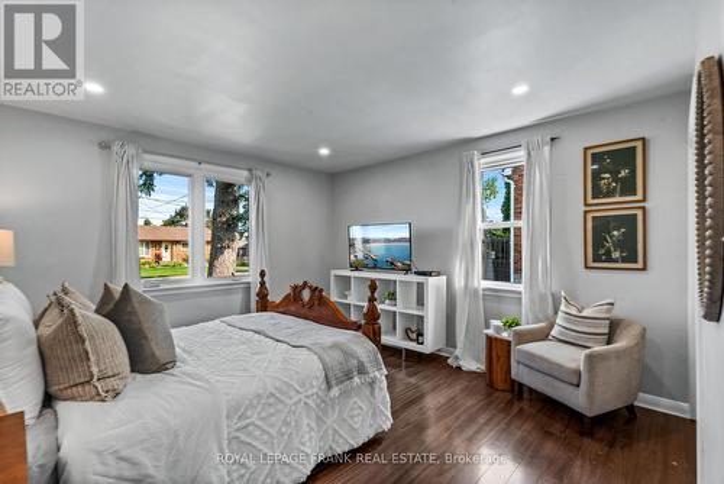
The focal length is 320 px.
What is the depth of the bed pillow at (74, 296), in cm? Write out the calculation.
Opposite edges: (60, 284), (94, 311)
Real size ≈ 25.7 cm
Size in the image = √((94 - 60)² + (311 - 284)²) = 43 px
Distance = focal length × real size / size in the image = 320 × 25.7 / 43 = 191.3 cm
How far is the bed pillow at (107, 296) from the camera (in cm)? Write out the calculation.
Opposite edges: (113, 284), (102, 315)
Real size ≈ 17.9 cm
Size in the image = √((113 - 102)² + (315 - 284)²) = 33 px
Distance = focal length × real size / size in the image = 320 × 17.9 / 33 = 173.6 cm
